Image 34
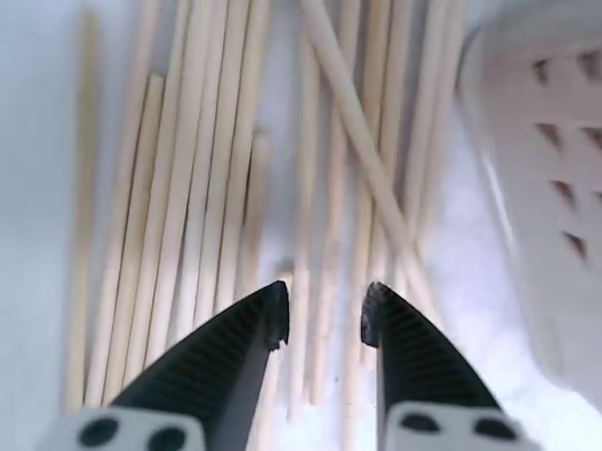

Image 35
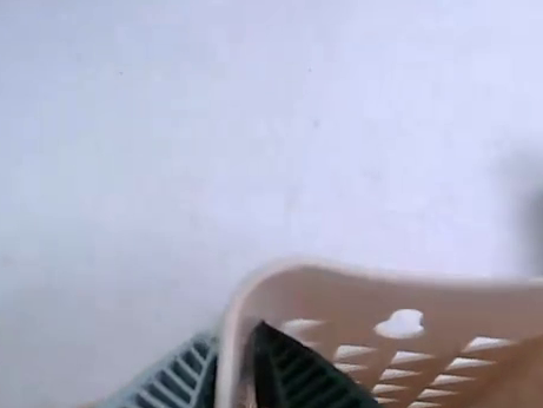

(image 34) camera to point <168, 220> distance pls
around 0.150 m
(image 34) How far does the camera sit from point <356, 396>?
around 0.176 m
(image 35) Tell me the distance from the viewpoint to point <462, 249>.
around 0.279 m
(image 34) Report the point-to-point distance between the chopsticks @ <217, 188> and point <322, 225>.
around 0.040 m
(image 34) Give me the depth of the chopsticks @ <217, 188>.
around 0.149 m
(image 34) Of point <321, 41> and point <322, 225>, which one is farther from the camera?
point <322, 225>
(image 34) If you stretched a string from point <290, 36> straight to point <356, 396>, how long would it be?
around 0.140 m
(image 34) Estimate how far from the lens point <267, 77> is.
around 0.145 m
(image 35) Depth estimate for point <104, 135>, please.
around 0.272 m
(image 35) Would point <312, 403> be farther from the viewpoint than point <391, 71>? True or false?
false
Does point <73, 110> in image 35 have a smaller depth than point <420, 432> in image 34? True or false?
false
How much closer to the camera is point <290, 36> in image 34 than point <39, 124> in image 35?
0.130 m
